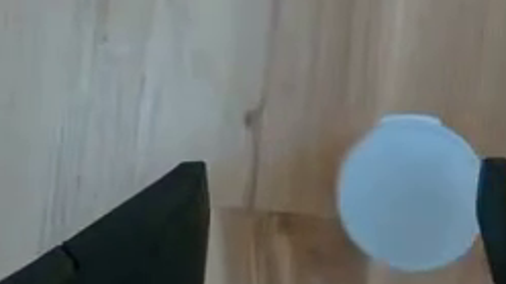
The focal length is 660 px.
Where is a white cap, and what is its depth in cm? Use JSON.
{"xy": [409, 193], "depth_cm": 11.5}
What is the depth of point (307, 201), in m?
0.18
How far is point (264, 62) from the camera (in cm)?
18.0
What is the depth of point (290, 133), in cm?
17.8
